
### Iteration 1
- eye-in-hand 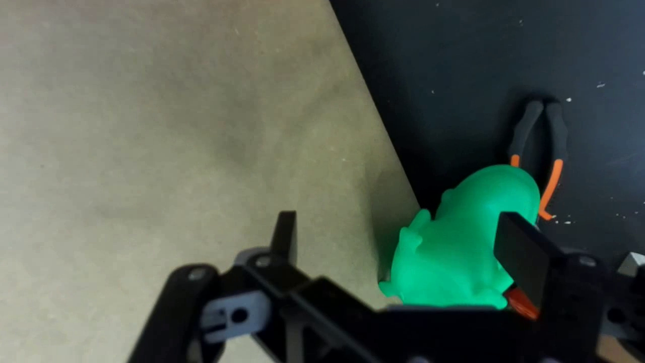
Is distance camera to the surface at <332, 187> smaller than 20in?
Yes

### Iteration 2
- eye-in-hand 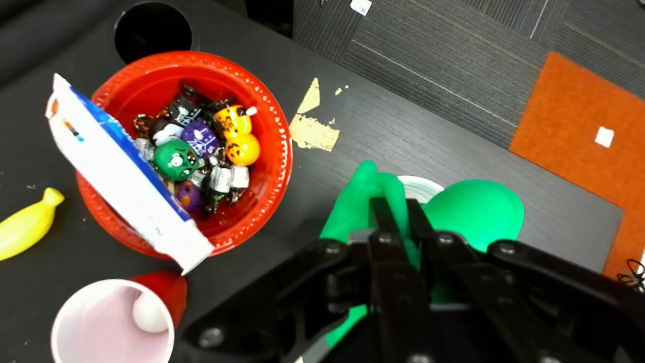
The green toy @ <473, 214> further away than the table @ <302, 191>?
No
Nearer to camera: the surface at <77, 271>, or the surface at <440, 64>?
The surface at <77, 271>
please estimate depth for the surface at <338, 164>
Around 14.8in

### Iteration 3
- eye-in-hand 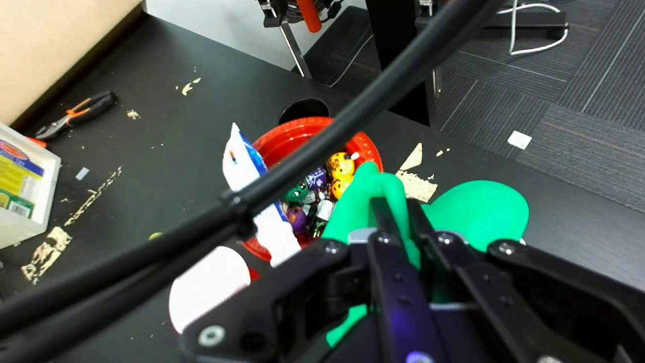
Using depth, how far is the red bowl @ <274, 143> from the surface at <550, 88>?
Around 47.4in

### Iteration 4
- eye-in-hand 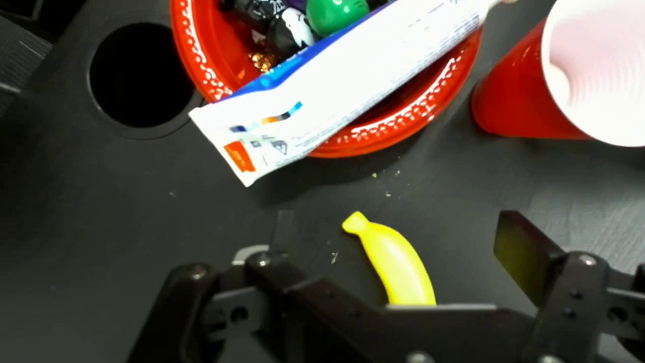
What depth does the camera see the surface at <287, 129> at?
Around 7.2in
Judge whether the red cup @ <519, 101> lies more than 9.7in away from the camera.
No
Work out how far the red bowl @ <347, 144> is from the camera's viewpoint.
Around 8.1in
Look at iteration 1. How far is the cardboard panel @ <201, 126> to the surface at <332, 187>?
Around 3.8in
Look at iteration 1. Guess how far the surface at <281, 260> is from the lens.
Around 4.6in
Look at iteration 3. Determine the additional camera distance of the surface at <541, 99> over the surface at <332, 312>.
Around 44.8in
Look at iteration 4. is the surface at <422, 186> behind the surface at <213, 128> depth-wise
Yes
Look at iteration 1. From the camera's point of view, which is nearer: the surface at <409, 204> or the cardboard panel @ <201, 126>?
The cardboard panel @ <201, 126>
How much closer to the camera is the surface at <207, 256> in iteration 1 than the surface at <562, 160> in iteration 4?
2.6in
